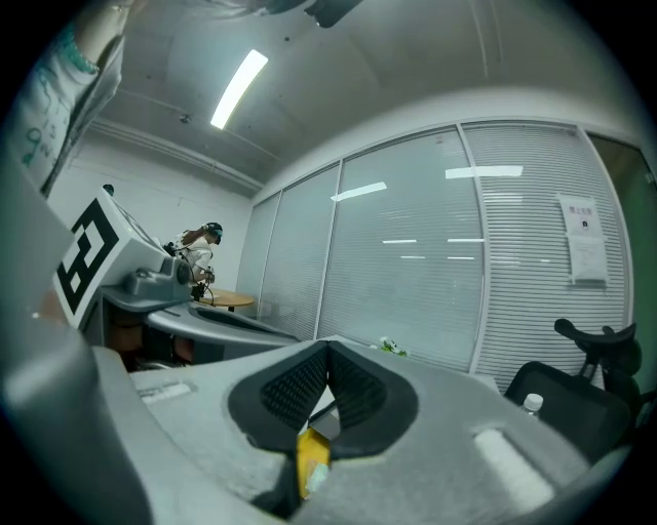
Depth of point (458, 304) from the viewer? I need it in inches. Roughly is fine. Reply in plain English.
In camera coordinates, point (458, 304) has a depth of 27 inches.

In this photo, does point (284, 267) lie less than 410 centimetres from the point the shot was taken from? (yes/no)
yes

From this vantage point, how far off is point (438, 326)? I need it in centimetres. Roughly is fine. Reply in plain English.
Point (438, 326) appears at a camera distance of 73 centimetres.

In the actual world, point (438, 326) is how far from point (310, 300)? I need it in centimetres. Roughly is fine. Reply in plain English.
The actual distance between point (438, 326) and point (310, 300) is close to 103 centimetres.

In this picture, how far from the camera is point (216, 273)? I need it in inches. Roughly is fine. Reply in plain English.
From the lens, point (216, 273) is about 98 inches away.

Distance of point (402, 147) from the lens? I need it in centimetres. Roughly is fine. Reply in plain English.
The z-distance from the camera to point (402, 147) is 106 centimetres.

